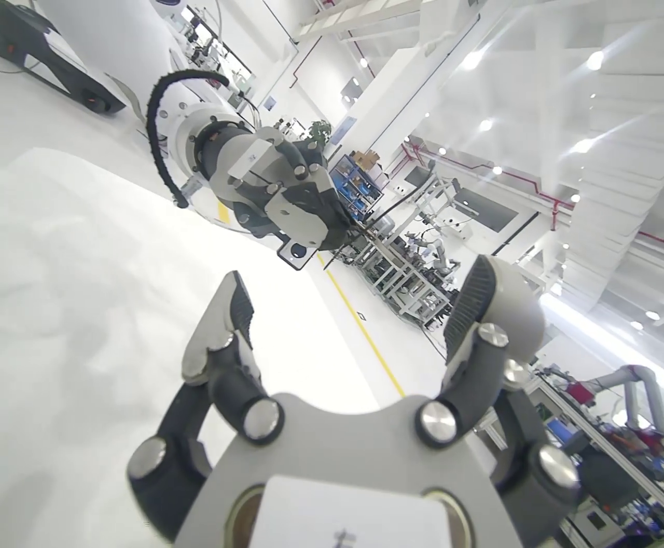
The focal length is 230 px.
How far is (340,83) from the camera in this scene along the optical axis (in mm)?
6362

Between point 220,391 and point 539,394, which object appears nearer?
point 220,391

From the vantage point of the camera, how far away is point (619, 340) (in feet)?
17.215

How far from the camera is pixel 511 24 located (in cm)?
414.5

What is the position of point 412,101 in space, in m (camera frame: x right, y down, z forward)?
(1.241, -3.184, 4.740)

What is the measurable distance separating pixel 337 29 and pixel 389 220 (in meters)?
5.179

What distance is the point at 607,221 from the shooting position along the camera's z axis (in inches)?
192.52

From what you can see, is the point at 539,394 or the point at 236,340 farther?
the point at 539,394

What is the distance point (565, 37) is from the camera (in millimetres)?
3758

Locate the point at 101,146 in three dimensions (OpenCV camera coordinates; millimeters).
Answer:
(-1808, -796, 1668)

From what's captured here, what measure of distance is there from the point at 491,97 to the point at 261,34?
5.608 meters

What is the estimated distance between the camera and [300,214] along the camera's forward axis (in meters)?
0.142

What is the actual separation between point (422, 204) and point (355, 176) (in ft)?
4.808

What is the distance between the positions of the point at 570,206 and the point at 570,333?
3133 millimetres

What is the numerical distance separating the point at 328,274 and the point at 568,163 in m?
5.750

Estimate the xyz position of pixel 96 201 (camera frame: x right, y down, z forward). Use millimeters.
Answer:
(-406, -87, 367)

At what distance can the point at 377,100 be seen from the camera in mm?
4548

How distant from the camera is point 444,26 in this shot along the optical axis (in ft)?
13.471

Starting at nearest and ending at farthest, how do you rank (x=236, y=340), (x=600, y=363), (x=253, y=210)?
1. (x=236, y=340)
2. (x=253, y=210)
3. (x=600, y=363)

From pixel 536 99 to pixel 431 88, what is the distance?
2.071 m

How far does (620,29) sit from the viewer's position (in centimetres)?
323.4

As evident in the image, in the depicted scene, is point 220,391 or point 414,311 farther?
point 414,311

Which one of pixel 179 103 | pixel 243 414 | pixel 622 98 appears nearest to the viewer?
pixel 243 414
